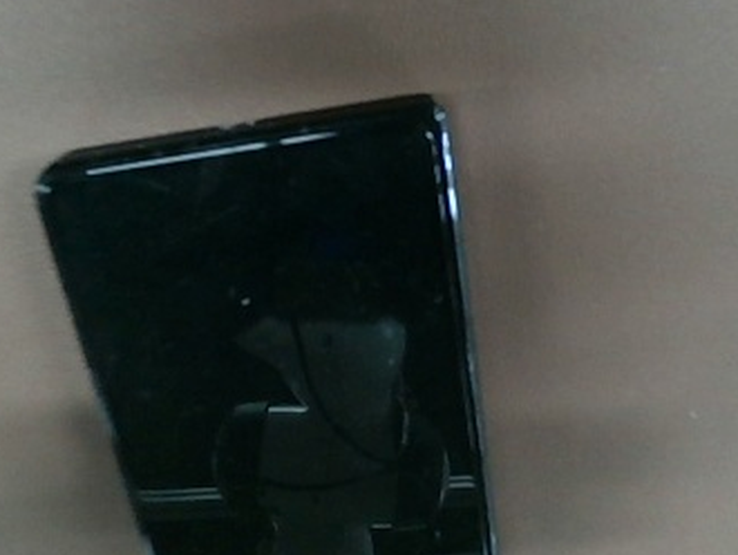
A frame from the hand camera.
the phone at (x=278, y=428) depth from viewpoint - 16.4 cm.
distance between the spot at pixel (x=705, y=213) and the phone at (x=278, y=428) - 9.0 cm.
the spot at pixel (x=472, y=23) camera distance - 14.8 cm.
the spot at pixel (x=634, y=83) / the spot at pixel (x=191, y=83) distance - 7.7 cm.
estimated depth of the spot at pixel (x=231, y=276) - 15.3 cm.
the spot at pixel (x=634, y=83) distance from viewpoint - 15.2 cm.
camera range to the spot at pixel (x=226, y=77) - 15.0 cm.
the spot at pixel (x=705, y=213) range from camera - 16.2 cm.
